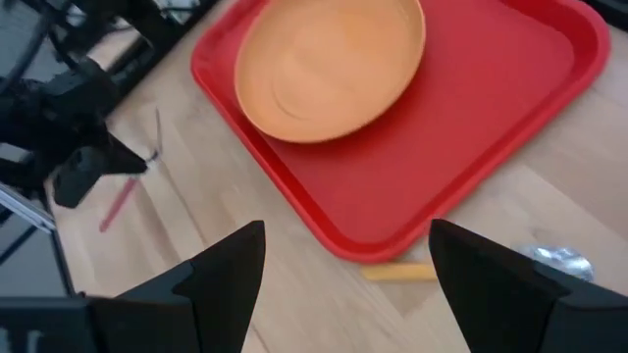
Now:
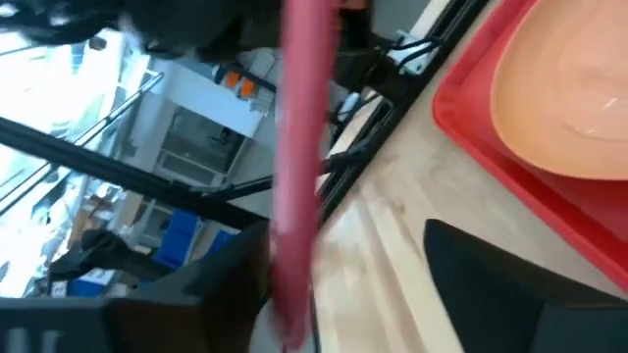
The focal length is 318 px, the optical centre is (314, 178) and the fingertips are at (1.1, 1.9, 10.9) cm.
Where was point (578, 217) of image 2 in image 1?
[285, 172]
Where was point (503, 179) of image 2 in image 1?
[238, 133]
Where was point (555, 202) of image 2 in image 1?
[271, 158]
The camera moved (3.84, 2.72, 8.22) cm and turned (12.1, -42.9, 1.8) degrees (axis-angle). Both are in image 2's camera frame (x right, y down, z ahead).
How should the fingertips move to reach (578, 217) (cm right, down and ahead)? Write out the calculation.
Match in image 1: (285, 172)
Lens distortion: too large to triangulate
Estimated depth ≈ 23.8 cm
Right of the camera ≈ 20.1 cm
Down from the camera ≈ 2.9 cm
Offset = (right, down, depth) − fingertips = (20.1, 2.9, 23.8) − (1.1, 1.9, 10.9) = (19.0, 1.0, 12.9) cm
Would closing now pinch that exact spot? no
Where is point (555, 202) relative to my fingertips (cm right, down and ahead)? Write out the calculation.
Match in image 1: (271, 158)
Lens distortion: small, but the parallax is too slight for a reliable depth
Estimated depth ≈ 25.4 cm
Right of the camera ≈ 19.6 cm
Down from the camera ≈ 1.9 cm
Offset = (right, down, depth) − fingertips = (19.6, 1.9, 25.4) − (1.1, 1.9, 10.9) = (18.5, 0.0, 14.5) cm
Would closing now pinch that exact spot? no
